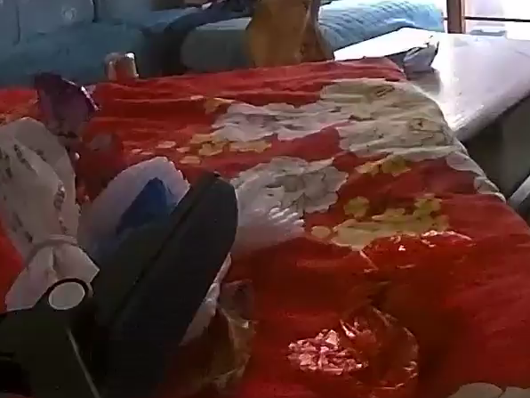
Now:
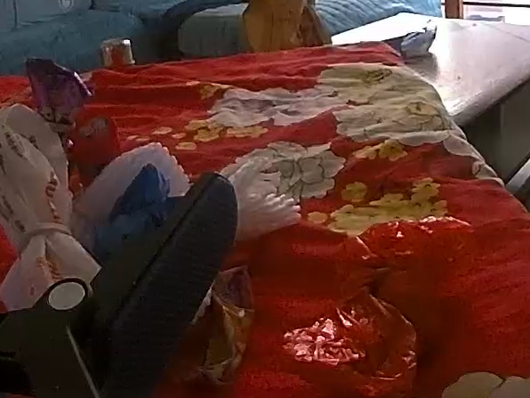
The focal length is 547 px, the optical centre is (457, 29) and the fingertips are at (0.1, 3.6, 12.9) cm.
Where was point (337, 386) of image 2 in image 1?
[340, 396]
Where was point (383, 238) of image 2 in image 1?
[386, 251]
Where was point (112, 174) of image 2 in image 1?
[118, 188]
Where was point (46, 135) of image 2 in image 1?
[54, 148]
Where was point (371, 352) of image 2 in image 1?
[373, 362]
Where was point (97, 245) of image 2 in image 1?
[103, 257]
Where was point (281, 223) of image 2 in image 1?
[285, 236]
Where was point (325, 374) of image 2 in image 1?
[329, 383]
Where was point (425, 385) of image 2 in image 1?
[426, 395]
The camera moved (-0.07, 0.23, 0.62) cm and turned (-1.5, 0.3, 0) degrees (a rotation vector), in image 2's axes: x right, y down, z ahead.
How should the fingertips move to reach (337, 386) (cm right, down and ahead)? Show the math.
In image 1: (340, 396)
Lens distortion: too large to triangulate
Depth by eye ≈ 16.8 cm
Right of the camera ≈ -4.5 cm
Down from the camera ≈ 13.3 cm
Offset = (right, down, depth) - fingertips = (-4.5, 13.3, 16.8) - (0.1, 3.6, 12.9) = (-4.6, 9.7, 3.9) cm
Between the fingers? no
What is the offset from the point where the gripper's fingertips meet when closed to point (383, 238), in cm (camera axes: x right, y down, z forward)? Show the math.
In image 1: (386, 251)
Lens distortion: too large to triangulate
Depth by eye ≈ 26.6 cm
Right of the camera ≈ -3.8 cm
Down from the camera ≈ 10.8 cm
Offset = (right, down, depth) - fingertips = (-3.8, 10.8, 26.6) - (0.1, 3.6, 12.9) = (-3.9, 7.2, 13.7) cm
Between the fingers? no
